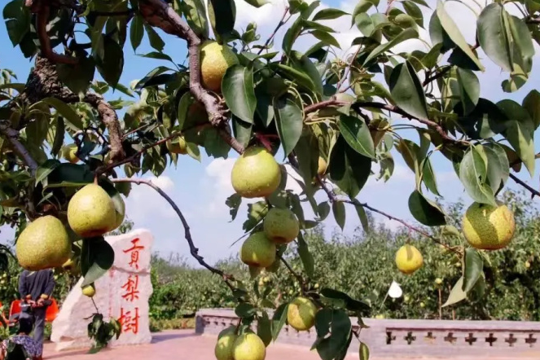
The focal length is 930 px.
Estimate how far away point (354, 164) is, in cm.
150.3
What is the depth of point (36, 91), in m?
1.959
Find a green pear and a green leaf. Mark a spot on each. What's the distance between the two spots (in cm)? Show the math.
Green pear: at (91, 212), depth ≈ 147.9 cm
Green leaf: at (519, 131), depth ≈ 142.9 cm
Offset across the image ≈ 67.8 cm
Depth offset = 147.9 − 142.9 = 5.0 cm
Distance = √(offset across the image² + depth offset²) = √(67.8² + 5.0²) = 68.0 cm
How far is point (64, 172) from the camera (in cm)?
154.0
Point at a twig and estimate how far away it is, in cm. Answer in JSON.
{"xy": [184, 226], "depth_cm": 172.5}
